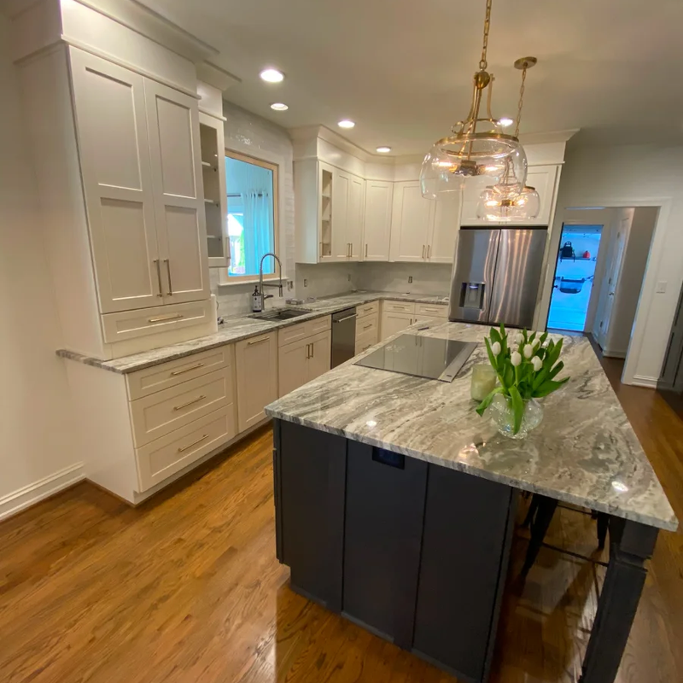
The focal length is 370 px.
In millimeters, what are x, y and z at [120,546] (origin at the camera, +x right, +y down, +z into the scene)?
(-1143, 1063, 1899)

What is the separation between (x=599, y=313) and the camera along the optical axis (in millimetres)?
6242

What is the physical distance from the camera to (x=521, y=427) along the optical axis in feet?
4.08

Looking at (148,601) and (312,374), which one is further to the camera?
(312,374)

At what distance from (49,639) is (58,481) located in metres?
1.08

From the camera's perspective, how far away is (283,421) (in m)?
1.47

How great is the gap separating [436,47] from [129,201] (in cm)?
191

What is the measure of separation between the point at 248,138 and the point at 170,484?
112 inches

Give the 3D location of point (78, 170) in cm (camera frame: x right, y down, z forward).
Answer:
(-127, -83, 177)

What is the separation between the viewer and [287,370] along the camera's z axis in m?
3.20

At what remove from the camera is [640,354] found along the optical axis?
4.22m

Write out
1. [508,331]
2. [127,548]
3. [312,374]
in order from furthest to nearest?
[312,374] > [508,331] > [127,548]

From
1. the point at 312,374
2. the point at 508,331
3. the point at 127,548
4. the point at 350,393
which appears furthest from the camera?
the point at 312,374

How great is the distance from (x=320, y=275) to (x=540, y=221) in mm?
2459

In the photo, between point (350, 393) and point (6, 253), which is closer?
point (350, 393)

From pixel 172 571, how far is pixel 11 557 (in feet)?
2.74

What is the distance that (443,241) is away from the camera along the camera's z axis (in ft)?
14.9

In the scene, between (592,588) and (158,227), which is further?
(158,227)

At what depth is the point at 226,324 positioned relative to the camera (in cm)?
298

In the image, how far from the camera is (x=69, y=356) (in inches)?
84.0

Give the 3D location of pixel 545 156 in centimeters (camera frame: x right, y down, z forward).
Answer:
(203, -183, 364)

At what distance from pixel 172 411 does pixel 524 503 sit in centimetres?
223

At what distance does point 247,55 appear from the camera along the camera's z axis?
2227 millimetres
